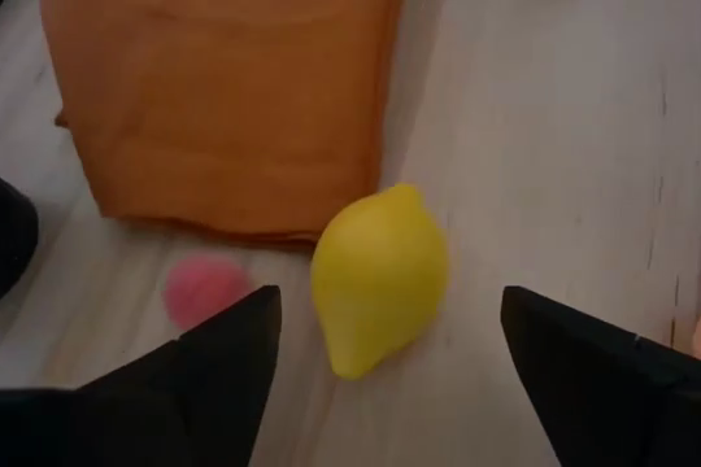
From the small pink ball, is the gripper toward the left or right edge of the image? Right
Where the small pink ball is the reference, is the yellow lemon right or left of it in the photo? Right
